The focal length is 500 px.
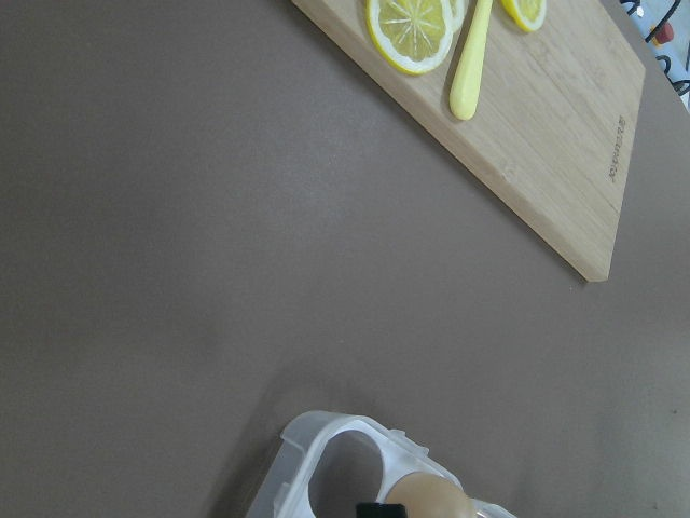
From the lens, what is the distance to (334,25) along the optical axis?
27.1 centimetres

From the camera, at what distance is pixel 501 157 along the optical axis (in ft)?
1.113

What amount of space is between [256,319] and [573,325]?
27.8 centimetres

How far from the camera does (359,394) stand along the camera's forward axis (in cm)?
27.1

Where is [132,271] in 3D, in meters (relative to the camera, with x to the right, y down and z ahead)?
(-0.089, 0.004, 0.210)

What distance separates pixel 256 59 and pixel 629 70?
0.390m

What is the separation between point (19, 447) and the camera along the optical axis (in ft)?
0.594

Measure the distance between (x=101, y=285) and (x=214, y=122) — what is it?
91 millimetres

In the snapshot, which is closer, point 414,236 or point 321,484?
point 321,484

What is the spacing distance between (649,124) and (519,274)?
0.295m

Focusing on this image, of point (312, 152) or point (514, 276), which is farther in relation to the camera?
point (514, 276)

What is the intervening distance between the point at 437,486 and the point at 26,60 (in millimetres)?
250

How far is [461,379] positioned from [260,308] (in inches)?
5.86

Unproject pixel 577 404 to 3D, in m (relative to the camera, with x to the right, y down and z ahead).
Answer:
(0.183, 0.112, 0.394)

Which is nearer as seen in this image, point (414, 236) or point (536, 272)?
point (414, 236)

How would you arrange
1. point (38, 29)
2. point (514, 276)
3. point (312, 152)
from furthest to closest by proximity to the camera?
point (514, 276)
point (312, 152)
point (38, 29)

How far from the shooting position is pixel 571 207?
38.6 centimetres

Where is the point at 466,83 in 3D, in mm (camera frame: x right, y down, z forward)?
(75, -110, 310)

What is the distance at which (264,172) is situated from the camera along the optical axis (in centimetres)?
25.1

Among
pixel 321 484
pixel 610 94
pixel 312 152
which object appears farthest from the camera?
pixel 610 94

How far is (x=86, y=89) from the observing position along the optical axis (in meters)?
0.207

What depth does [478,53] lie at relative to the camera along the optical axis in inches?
12.63

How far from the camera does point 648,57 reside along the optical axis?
54.3 cm
